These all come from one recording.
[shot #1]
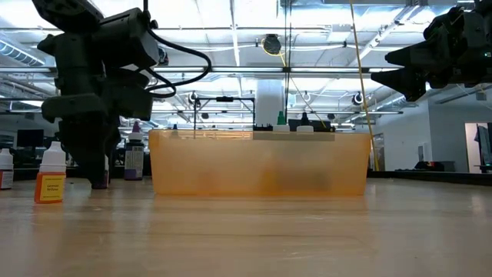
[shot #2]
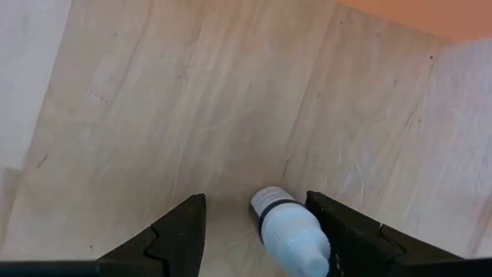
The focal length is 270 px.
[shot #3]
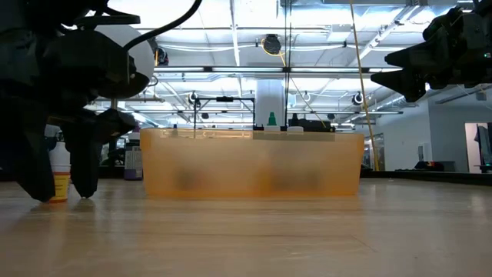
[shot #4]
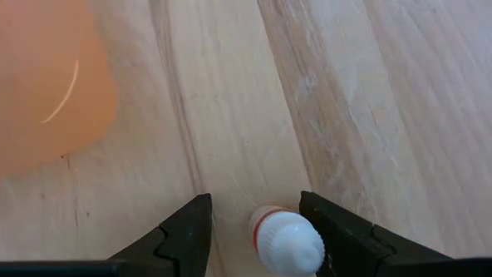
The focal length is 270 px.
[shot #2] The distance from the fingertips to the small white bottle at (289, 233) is 3.3 cm.
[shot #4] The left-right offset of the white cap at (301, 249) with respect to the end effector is 0.9 cm right.
